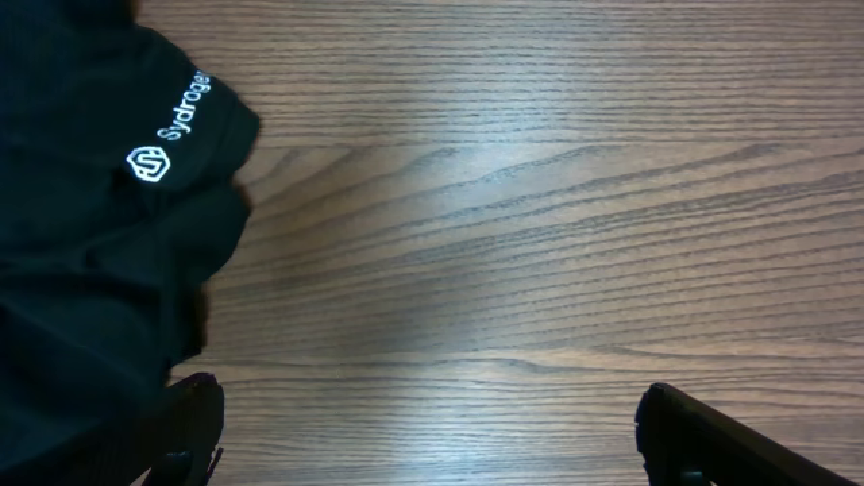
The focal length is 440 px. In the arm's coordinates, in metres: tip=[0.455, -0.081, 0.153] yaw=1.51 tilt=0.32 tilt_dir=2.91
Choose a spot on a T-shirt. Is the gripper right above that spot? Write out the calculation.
T-shirt: pixel (130, 130)
Going straight down, the gripper lands at: (416, 265)
Gap right in the picture ~ -0.128 m
Gap up in the picture ~ 0.069 m
Picture right, in the arm's axes = (cos(yaw), sin(yaw)) = (cos(1.51), sin(1.51)) = (0.061, 0.998)
Picture up, in the arm's axes = (-sin(yaw), cos(yaw)) = (-0.998, 0.061)
Move = gap right * picture right + gap up * picture up = -0.128 * (0.061, 0.998) + 0.069 * (-0.998, 0.061) = (-0.077, -0.124) m
New position = tip + move = (0.455, -0.081) + (-0.077, -0.124) = (0.378, -0.205) m
Distance to move = sqrt((-0.077)**2 + (-0.124)**2) = 0.146 m
Lined up (within 0.02 m)? 0.146 >= 0.02, so no
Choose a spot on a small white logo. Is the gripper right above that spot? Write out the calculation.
Small white logo: pixel (149, 159)
Going straight down, the gripper lands at: (416, 265)
Gap right in the picture ~ -0.122 m
Gap up in the picture ~ 0.057 m
Picture right, in the arm's axes = (cos(yaw), sin(yaw)) = (cos(1.51), sin(1.51)) = (0.061, 0.998)
Picture up, in the arm's axes = (-sin(yaw), cos(yaw)) = (-0.998, 0.061)
Move = gap right * picture right + gap up * picture up = -0.122 * (0.061, 0.998) + 0.057 * (-0.998, 0.061) = (-0.064, -0.118) m
New position = tip + move = (0.455, -0.081) + (-0.064, -0.118) = (0.391, -0.199) m
Distance to move = sqrt((-0.064)**2 + (-0.118)**2) = 0.134 m
Lined up (within 0.02 m)? 0.134 >= 0.02, so no
